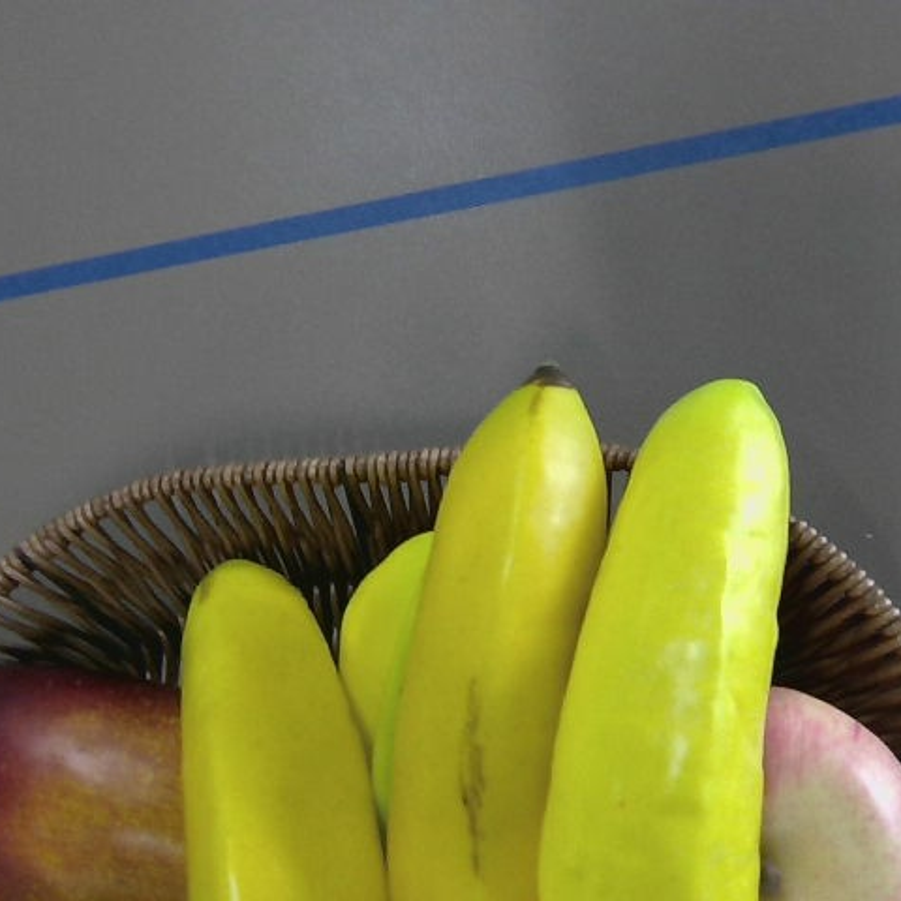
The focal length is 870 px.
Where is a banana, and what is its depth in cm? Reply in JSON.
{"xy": [657, 774], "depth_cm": 15.6}
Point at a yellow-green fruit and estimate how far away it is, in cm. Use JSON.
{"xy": [278, 789], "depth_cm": 19.2}
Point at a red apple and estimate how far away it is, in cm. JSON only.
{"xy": [849, 826], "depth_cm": 17.9}
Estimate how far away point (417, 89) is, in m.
0.317
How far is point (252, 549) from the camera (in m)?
0.273
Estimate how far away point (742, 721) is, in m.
0.162
